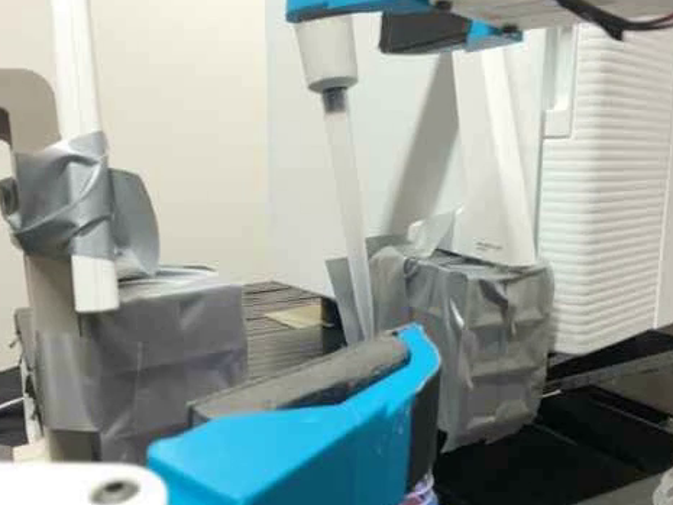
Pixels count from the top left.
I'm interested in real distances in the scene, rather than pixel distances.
straight-line distance point (x=633, y=34) to point (x=521, y=330) - 231 mm
Distance (point (x=560, y=359), point (x=29, y=348)) - 521 mm
depth at point (x=29, y=348) - 662 mm
spatial distance point (x=157, y=128) to point (x=520, y=395) - 808 mm
